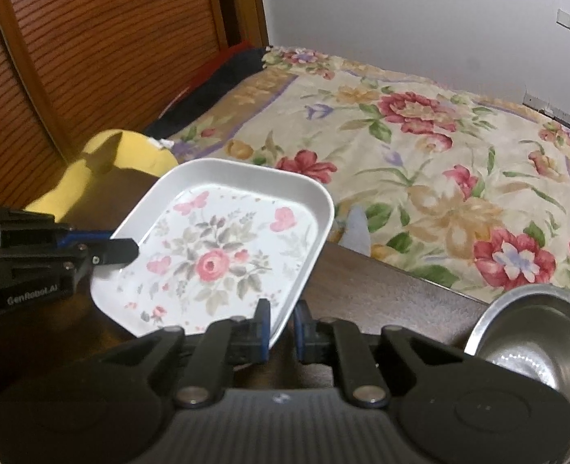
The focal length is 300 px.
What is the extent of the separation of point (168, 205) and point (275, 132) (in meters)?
0.608

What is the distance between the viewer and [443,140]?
27.88 inches

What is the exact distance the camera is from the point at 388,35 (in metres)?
1.450

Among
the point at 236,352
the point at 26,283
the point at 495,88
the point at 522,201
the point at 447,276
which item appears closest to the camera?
the point at 236,352

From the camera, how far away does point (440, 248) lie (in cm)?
51.6

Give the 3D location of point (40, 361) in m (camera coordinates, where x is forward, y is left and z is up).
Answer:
(0.180, 0.214, -0.112)

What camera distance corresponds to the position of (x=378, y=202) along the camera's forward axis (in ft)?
1.943

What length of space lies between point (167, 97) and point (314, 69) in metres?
0.539

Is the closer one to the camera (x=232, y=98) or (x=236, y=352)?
(x=236, y=352)

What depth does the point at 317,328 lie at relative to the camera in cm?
10.2

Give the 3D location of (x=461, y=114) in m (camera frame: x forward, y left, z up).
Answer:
(0.794, -0.566, 0.379)

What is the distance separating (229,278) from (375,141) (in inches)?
25.82

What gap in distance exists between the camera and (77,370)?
0.179 feet

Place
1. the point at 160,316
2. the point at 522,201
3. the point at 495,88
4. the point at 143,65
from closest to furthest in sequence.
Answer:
1. the point at 160,316
2. the point at 522,201
3. the point at 143,65
4. the point at 495,88

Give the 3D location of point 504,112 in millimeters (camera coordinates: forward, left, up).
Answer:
(786, -769, 424)

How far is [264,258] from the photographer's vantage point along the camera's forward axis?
0.182m

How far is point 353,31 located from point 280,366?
1.968 metres

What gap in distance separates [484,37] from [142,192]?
1822 millimetres

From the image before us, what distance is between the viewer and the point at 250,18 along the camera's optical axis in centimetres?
163.2

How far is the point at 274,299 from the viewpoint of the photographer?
165 mm

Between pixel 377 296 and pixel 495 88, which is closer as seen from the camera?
pixel 377 296

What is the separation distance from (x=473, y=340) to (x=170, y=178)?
227mm

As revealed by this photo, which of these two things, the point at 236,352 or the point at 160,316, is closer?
the point at 236,352
